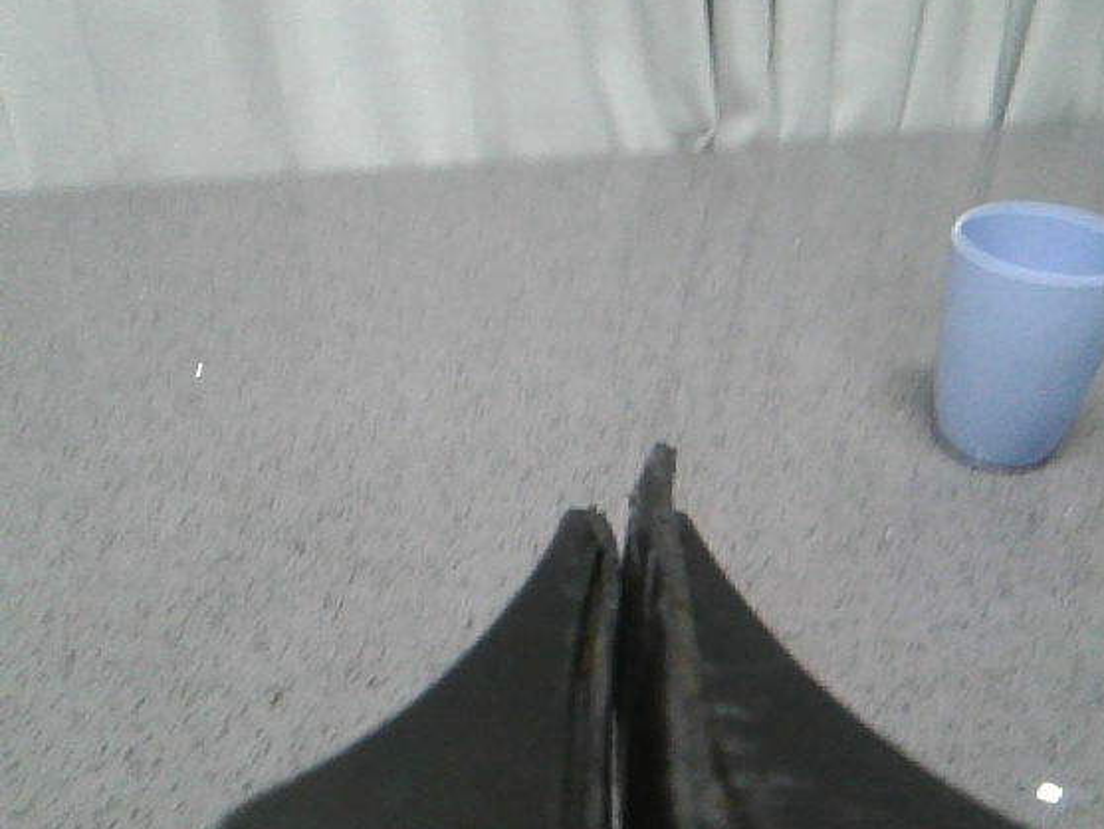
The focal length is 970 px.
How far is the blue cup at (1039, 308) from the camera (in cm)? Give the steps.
Physical span ≈ 12.3 cm
Edges: (1018, 468), (1054, 204)
Apparent span = √((1054 − 1018)² + (468 − 204)²) = 266 px
Distance = focal length × physical span ÷ apparent span = 970 × 12.3 ÷ 266 = 44.9 cm
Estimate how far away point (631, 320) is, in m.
0.578
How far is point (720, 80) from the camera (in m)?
0.810
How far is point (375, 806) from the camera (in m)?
0.059
